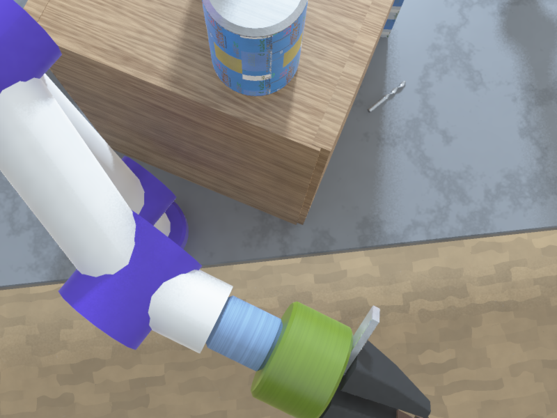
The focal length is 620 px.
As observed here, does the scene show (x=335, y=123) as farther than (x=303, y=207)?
No

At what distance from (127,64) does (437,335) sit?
3.797ft

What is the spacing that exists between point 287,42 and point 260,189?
0.294 meters

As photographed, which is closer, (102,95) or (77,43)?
(77,43)

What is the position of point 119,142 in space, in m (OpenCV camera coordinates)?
(-0.202, -0.084, 0.780)

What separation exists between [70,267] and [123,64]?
0.376 meters

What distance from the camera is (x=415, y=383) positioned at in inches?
56.82

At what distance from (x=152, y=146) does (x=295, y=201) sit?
0.184 meters

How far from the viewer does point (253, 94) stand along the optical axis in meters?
0.506

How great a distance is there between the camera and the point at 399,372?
1.501ft

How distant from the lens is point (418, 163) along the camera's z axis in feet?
2.785

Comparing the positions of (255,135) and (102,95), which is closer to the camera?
(255,135)

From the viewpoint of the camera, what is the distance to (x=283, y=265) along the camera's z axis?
4.896 ft

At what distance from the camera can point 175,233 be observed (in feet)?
2.567

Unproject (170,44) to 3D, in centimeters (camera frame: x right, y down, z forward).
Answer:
(-9.1, -14.0, 52.2)

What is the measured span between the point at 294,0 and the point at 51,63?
0.535 ft

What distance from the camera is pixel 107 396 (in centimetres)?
141.6

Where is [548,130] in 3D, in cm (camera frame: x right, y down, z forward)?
(37.9, -11.0, 86.5)

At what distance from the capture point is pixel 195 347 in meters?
0.442

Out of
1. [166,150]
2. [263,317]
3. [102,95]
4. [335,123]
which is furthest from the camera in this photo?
[166,150]

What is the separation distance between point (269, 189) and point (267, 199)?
0.171 feet

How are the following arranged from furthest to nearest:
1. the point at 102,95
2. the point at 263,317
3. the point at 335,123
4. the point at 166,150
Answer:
the point at 166,150 > the point at 102,95 > the point at 335,123 > the point at 263,317

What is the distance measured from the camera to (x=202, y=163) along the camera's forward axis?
70.7 centimetres
